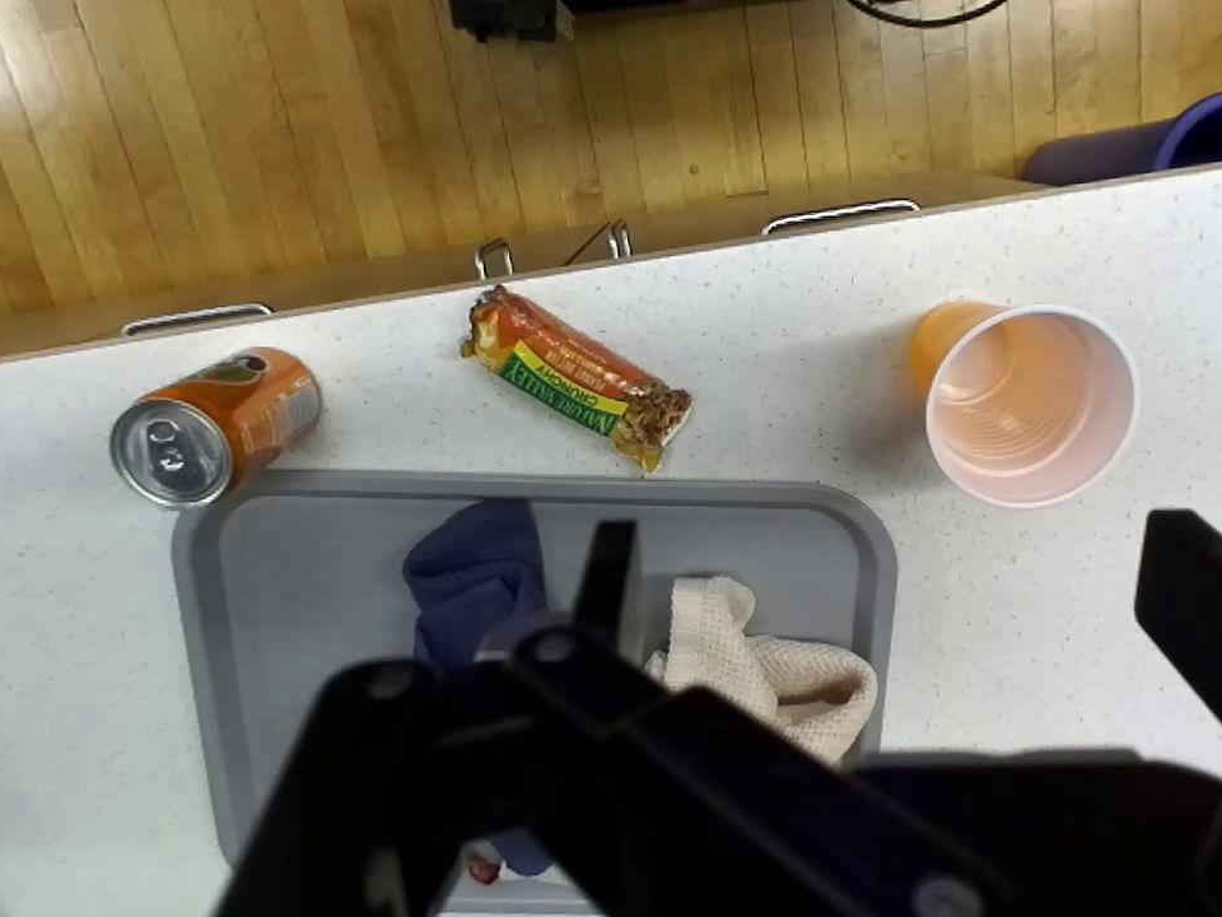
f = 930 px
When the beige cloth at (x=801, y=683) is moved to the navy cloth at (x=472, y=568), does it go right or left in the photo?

Left.

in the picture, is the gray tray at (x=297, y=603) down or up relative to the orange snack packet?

Down.

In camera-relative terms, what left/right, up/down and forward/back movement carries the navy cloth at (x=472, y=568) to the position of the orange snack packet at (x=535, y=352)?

Right 4.3 cm / up 11.8 cm / back 4.1 cm.

